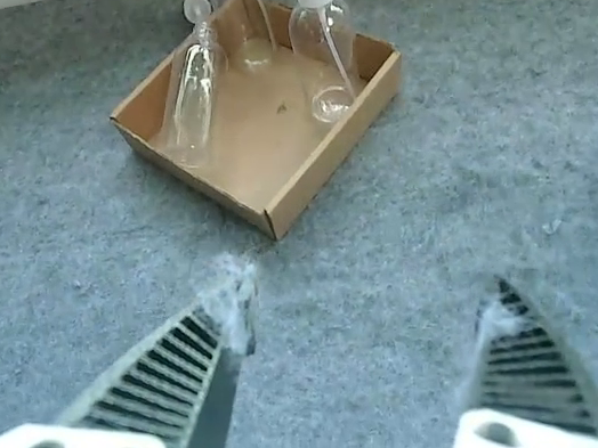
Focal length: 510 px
Q1. Find the distance between the carpet at (48, 251) and the surface at (523, 254). Answer in inches. Round it.
A1. 13 inches

Q2. Between the surface at (544, 269) and the surface at (155, 277), how far is it (inches)? Round it.
A2. 10 inches

Q3. The surface at (427, 254) is how far from the camera (inches)? Round it.
A3. 13 inches

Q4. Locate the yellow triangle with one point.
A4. not found

Q5. Estimate the distance from the camera to the box at (328, 165). Answer in inches. Round it.
A5. 13 inches

